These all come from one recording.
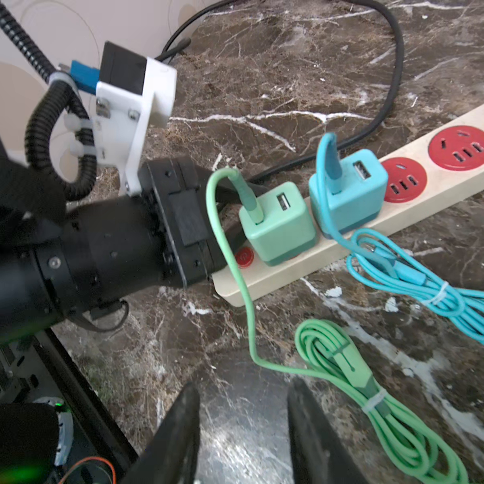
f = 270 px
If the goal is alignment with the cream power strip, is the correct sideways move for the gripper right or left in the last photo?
right
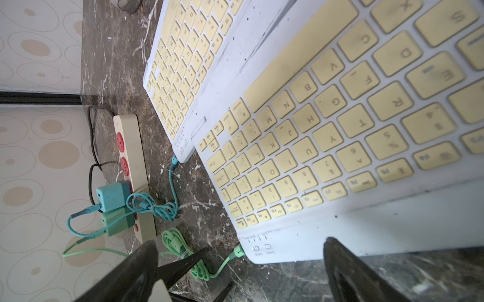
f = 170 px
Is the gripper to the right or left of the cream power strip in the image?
right
